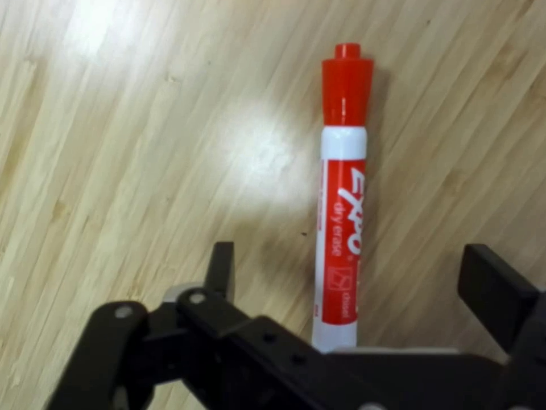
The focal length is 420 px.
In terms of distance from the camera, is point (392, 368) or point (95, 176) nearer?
point (392, 368)

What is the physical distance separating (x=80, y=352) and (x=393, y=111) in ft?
0.421

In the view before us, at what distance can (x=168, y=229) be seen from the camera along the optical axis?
18.1cm

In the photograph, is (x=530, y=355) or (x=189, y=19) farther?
(x=189, y=19)

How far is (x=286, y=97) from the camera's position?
6.34 inches

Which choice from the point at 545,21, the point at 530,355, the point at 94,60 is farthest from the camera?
the point at 94,60

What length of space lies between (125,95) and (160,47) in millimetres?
24

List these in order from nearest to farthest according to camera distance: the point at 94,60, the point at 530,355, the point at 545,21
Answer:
the point at 530,355
the point at 545,21
the point at 94,60

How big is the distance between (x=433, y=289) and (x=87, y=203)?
0.152m

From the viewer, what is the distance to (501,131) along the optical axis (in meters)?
0.153

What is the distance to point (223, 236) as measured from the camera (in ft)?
0.583

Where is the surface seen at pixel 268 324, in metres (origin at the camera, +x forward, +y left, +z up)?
(0.096, 0.001, -0.027)

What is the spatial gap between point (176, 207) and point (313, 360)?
4.33 inches

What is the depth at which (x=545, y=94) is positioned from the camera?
0.149m

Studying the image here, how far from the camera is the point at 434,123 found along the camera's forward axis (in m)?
0.156

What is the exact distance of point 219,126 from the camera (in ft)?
0.549

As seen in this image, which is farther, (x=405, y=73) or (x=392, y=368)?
(x=405, y=73)

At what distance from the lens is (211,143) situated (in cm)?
16.9

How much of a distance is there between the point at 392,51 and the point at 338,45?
0.072 ft

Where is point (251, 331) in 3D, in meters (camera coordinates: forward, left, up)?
(0.093, 0.005, -0.028)

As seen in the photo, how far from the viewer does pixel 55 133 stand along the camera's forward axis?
0.585ft

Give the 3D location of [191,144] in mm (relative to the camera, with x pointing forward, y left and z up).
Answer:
(171, 33, 25)

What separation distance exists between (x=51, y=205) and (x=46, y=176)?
0.013m
